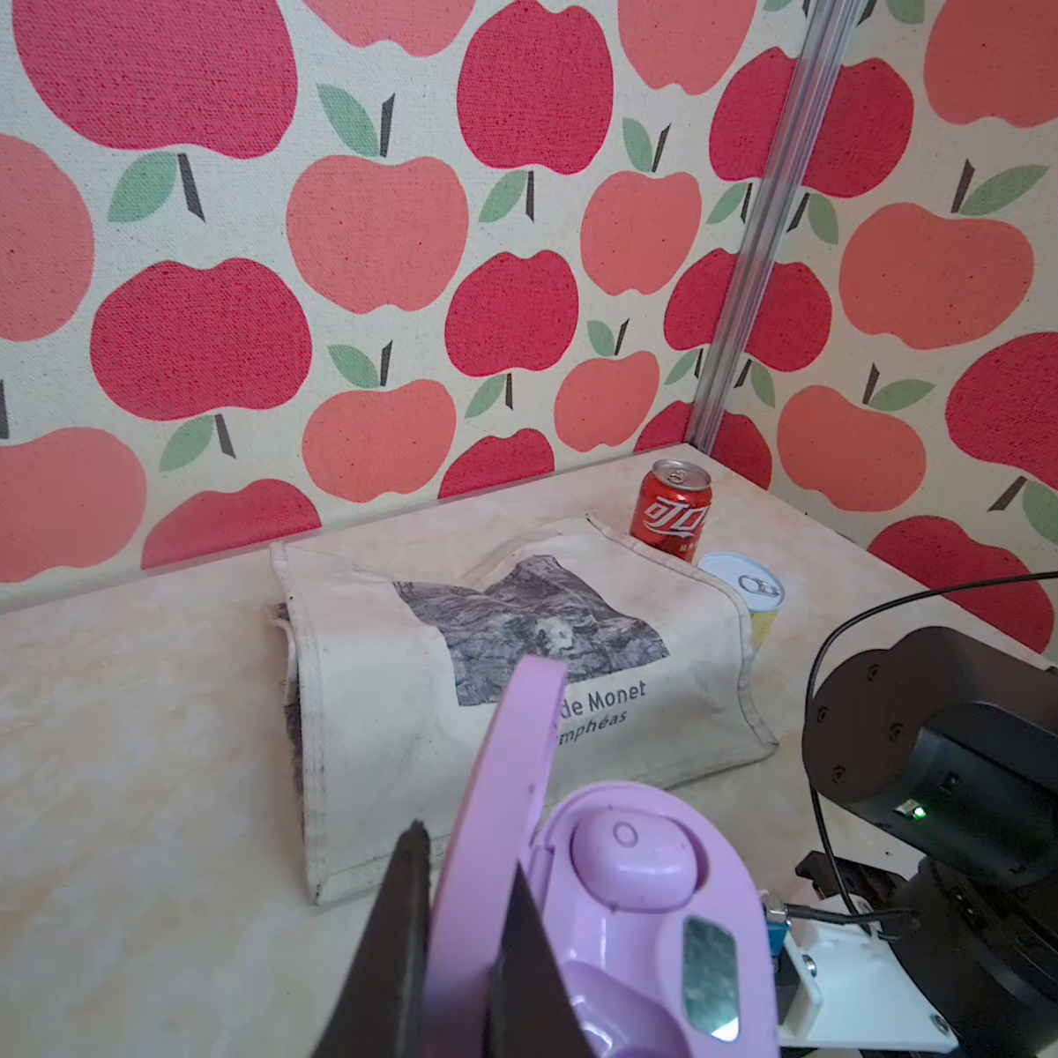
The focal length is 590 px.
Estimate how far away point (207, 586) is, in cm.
55.3
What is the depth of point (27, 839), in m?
0.360
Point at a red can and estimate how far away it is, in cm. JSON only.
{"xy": [673, 504], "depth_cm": 54.5}
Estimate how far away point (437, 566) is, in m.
0.610
